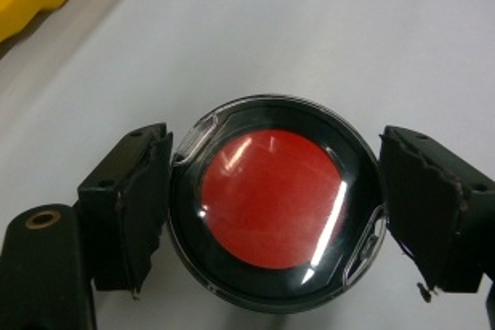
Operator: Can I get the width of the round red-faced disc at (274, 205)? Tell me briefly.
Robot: Close to 32 millimeters.
